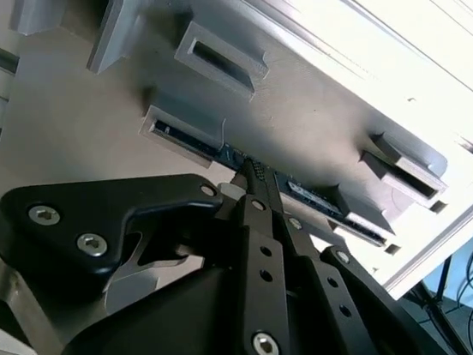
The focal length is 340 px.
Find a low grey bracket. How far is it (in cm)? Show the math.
Location: (216, 57)
Opposite edges: (212, 79), (232, 41)
Span in pixels = √((232 - 212)² + (79 - 41)²) = 43 px
Real span ≈ 1.6 cm
Distance = focal length × real span / span in pixels = 340 × 1.6 / 43 = 12.7 cm
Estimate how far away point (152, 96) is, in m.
0.16
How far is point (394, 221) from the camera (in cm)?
21.3
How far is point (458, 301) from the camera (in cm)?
132.7
